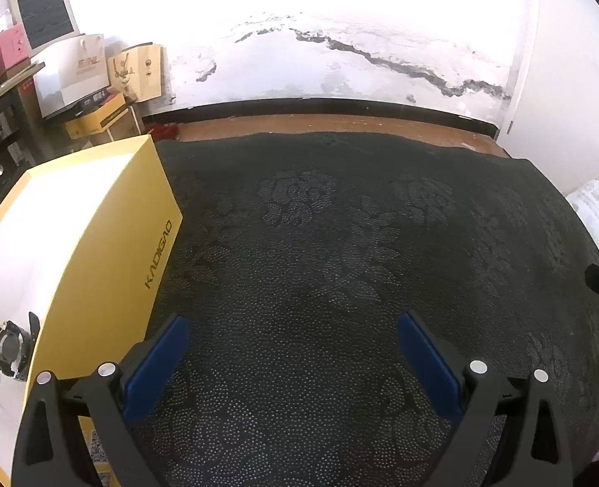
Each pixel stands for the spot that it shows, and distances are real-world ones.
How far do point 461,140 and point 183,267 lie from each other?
174.2cm

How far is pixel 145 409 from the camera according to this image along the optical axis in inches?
2.40

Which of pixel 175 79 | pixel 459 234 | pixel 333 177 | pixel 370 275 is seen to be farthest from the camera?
pixel 175 79

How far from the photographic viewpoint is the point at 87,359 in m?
0.107

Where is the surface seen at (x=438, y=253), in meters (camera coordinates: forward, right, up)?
(0.243, 0.146, -0.011)

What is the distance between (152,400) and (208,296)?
0.491ft

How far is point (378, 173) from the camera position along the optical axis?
32.4cm

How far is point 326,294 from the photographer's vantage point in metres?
0.217

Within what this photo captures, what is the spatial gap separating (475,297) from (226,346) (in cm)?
23.5

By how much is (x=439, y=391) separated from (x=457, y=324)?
0.164 m

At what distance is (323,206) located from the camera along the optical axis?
0.283m

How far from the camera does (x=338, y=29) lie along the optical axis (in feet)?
3.350

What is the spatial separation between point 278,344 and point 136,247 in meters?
0.136

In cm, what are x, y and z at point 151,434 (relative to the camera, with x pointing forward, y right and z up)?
(13.3, -11.2, -14.8)

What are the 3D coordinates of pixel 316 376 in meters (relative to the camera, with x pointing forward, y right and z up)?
(0.173, 0.013, -0.098)

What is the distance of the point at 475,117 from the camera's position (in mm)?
1342

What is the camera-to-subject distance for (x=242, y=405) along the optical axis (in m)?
0.158

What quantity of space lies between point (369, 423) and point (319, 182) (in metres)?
0.260

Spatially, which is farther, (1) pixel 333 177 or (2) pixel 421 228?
(1) pixel 333 177

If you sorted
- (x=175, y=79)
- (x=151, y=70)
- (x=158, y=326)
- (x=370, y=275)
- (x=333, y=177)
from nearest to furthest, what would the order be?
(x=158, y=326) < (x=370, y=275) < (x=333, y=177) < (x=151, y=70) < (x=175, y=79)

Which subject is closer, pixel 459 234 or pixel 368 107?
pixel 459 234

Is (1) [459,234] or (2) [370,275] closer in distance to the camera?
(2) [370,275]

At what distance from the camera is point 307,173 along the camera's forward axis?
12.61 inches
